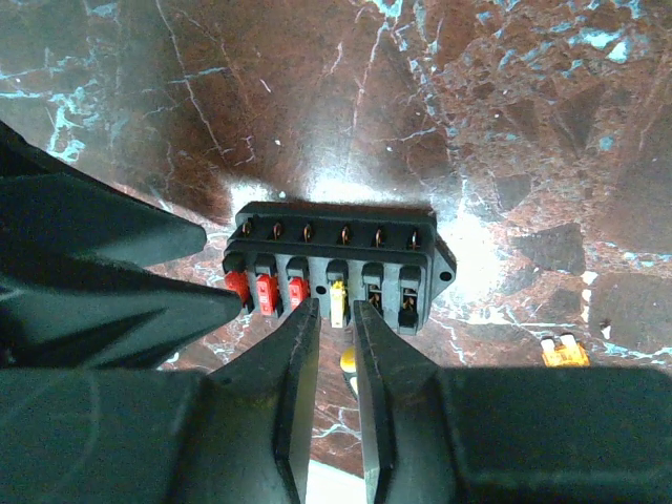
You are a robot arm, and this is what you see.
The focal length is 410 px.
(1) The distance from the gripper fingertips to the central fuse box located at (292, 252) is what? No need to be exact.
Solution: 36 millimeters.
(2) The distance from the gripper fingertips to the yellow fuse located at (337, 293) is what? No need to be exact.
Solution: 23 millimeters.
